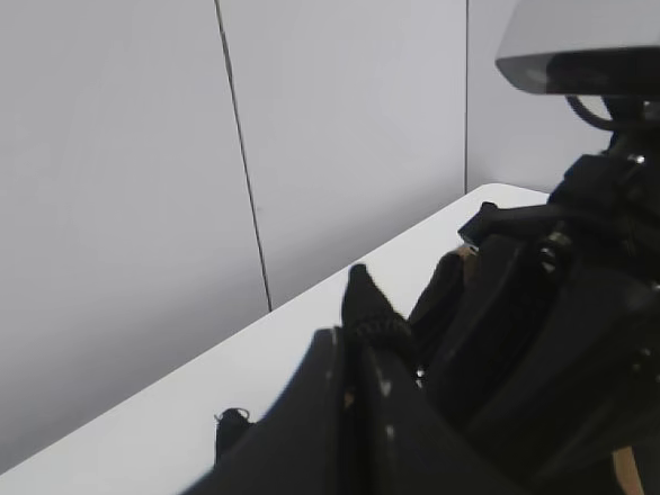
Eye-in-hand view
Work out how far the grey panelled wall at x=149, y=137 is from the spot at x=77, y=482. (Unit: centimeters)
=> about 29.9 cm
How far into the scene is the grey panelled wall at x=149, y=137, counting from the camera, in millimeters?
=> about 531 mm
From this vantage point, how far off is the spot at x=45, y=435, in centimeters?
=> about 54.4 cm
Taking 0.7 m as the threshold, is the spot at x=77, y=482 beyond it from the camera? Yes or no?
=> no
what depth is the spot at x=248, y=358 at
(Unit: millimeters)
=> about 538 mm
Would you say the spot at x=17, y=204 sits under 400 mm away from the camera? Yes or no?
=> no
